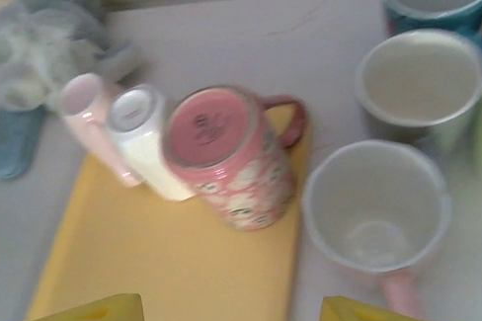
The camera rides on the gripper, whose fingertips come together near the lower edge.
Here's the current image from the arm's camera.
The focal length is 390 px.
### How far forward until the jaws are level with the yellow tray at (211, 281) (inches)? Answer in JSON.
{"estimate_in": 8.2}

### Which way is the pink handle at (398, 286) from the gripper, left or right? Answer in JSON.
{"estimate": "right"}

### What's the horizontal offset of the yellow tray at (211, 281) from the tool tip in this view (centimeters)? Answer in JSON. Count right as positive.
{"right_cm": -1.7}

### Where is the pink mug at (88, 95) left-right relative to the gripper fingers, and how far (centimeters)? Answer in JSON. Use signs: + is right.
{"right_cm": -13.9}

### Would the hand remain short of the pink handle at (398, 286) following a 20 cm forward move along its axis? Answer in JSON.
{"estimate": false}

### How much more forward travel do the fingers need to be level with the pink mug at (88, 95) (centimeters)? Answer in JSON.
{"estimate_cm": 30.2}

